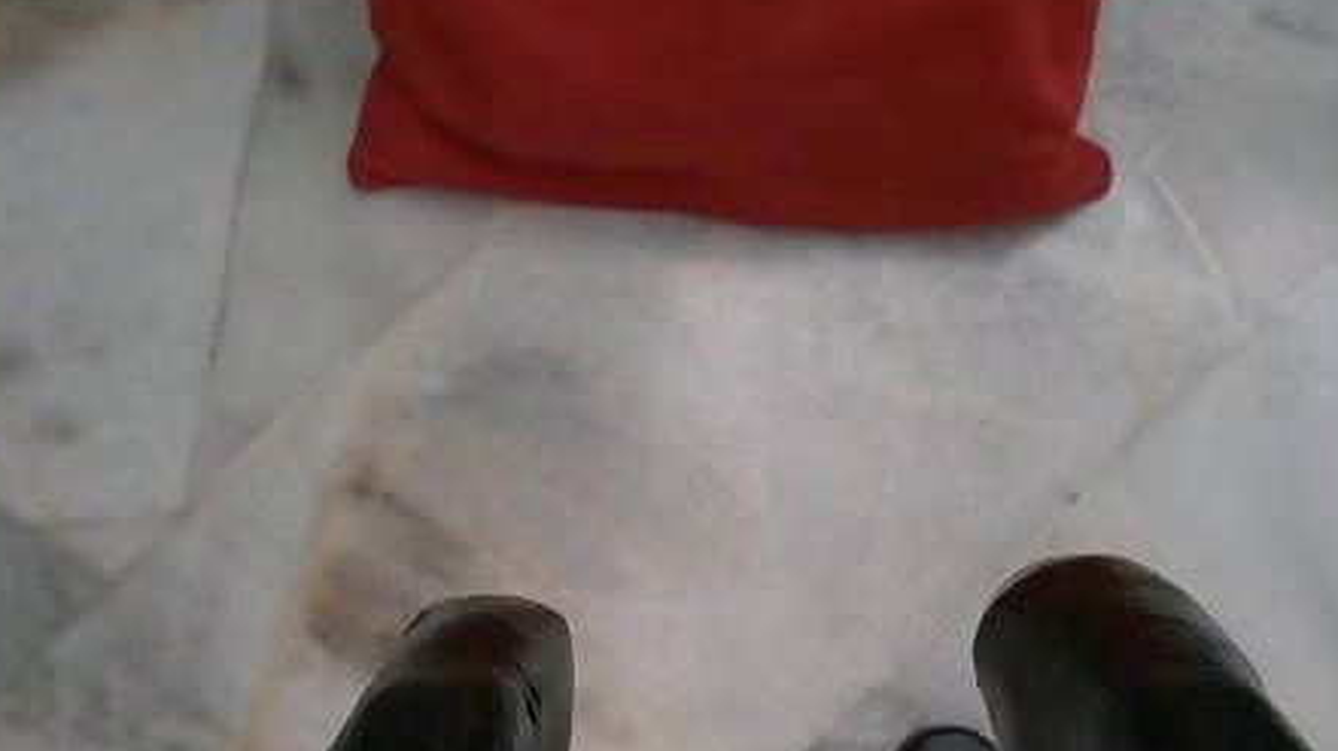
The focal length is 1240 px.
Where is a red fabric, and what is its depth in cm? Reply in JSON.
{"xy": [786, 31], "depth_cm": 51.1}
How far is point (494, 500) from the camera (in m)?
0.656
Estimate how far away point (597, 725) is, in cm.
64.6
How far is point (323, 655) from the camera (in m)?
0.658
